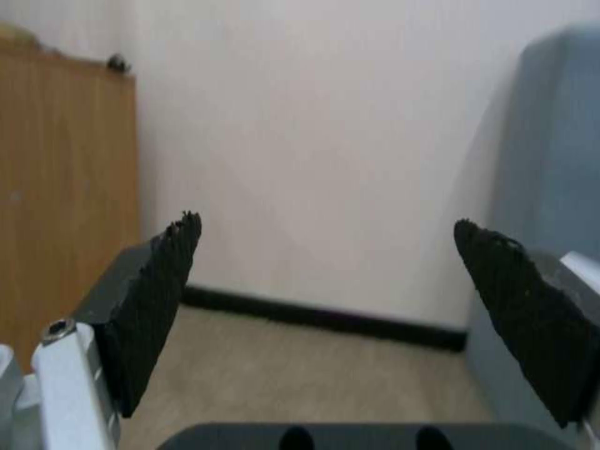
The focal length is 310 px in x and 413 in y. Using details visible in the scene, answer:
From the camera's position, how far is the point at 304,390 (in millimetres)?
630

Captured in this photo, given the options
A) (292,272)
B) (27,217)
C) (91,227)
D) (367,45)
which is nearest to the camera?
(27,217)

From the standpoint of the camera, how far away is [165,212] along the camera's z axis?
0.793 metres

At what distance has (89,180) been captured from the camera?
0.554 m

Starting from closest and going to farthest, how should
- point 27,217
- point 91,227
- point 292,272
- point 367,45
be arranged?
point 27,217 < point 91,227 < point 367,45 < point 292,272

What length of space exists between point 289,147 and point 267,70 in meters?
0.144

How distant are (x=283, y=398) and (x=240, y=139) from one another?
456mm

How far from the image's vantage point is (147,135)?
76.3 cm

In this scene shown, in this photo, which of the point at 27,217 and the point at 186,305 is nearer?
the point at 27,217

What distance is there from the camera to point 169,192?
2.573ft

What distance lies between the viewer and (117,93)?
610mm

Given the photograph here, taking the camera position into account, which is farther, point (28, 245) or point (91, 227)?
point (91, 227)

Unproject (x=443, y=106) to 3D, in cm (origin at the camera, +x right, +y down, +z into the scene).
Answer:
(32.7, -20.4, 69.8)

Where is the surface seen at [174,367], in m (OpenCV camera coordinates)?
(-0.266, 0.226, 0.642)

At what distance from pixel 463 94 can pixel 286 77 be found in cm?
40.5

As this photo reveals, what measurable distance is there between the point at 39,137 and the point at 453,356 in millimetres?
925

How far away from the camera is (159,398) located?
0.570 meters

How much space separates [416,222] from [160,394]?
2.071 ft

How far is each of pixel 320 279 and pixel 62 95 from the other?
1.952 ft

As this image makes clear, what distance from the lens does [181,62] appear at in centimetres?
72.8

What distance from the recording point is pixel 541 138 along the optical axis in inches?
22.43

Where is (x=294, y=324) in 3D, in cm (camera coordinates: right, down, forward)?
(-1.8, 20.1, 82.0)

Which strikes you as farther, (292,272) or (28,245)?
(292,272)
